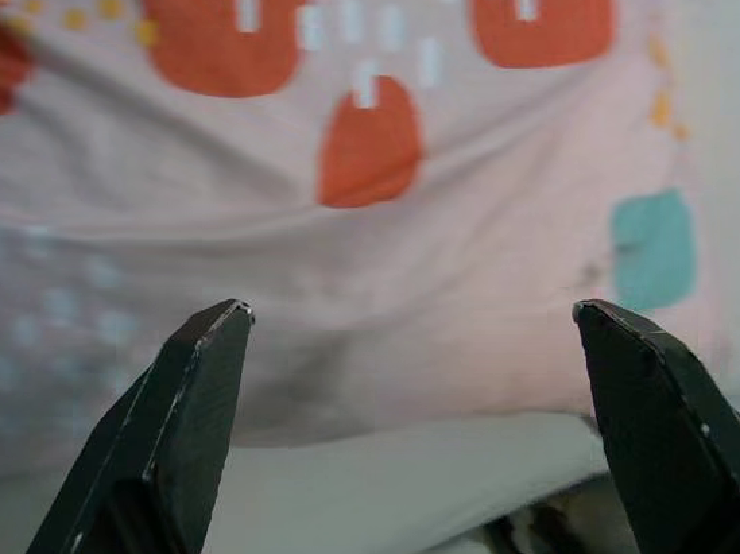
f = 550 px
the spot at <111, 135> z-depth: 20.4 cm
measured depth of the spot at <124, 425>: 7.4 cm
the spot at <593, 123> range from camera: 22.1 cm
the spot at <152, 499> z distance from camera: 6.9 cm
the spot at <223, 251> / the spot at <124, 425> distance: 13.0 cm
